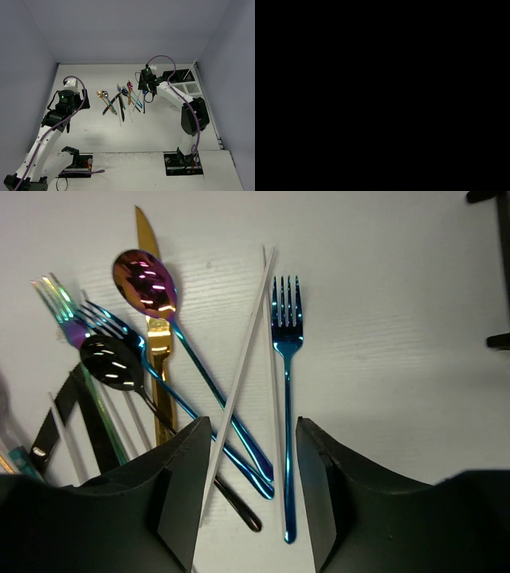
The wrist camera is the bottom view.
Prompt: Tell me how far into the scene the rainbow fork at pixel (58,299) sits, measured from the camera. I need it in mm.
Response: 261 mm.

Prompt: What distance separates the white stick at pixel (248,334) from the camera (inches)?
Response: 9.6 in.

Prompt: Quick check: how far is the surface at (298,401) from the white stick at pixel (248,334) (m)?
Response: 0.065 m.

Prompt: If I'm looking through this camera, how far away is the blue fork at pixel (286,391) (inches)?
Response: 9.7 in.

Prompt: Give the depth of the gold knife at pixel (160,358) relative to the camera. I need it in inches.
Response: 10.0 in.

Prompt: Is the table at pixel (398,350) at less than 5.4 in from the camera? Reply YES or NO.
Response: NO.

